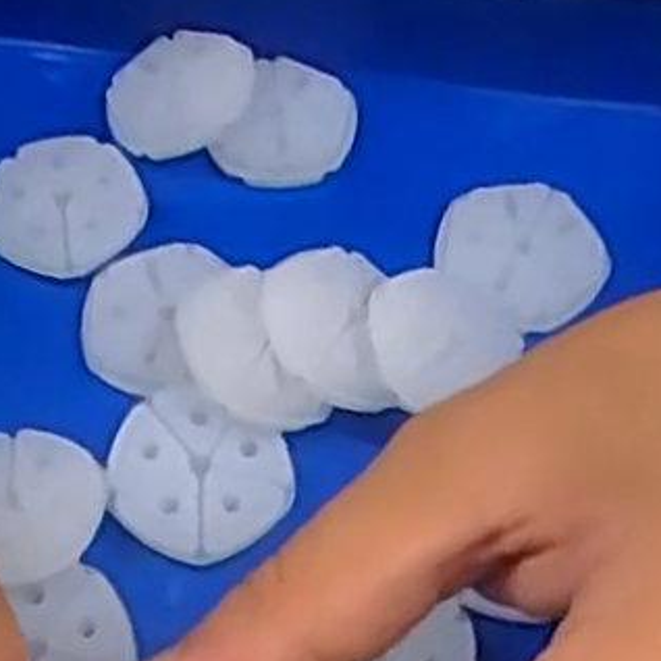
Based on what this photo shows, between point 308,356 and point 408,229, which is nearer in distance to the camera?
point 308,356

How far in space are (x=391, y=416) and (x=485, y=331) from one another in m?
0.029

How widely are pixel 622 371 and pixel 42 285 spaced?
16.1 centimetres

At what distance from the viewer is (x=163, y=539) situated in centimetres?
27.4

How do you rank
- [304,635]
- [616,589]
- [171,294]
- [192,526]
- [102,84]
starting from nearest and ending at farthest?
[616,589] < [304,635] < [192,526] < [171,294] < [102,84]

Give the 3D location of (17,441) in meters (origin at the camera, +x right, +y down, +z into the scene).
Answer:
(-0.067, 0.024, 0.282)

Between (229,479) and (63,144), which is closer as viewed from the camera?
(229,479)

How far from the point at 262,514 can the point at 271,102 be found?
11.2 cm

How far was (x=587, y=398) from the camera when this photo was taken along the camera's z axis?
189 mm

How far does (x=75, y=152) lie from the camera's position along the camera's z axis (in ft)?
1.060

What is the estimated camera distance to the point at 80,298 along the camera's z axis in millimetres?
309

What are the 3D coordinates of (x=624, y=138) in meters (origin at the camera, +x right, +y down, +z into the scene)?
(0.073, -0.048, 0.344)

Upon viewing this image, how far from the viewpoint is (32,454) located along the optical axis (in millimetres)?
280

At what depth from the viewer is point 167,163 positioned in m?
0.325

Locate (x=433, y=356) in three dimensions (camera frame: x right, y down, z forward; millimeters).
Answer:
(21, 5, 288)

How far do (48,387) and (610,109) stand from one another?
0.159m

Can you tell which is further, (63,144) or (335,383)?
(63,144)

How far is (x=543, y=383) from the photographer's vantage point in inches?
7.67

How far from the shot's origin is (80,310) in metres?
0.306

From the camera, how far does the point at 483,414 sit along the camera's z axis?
0.192m

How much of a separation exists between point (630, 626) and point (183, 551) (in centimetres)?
13.8

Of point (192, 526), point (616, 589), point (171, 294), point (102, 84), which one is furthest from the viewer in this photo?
point (102, 84)

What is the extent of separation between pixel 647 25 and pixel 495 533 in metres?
0.196
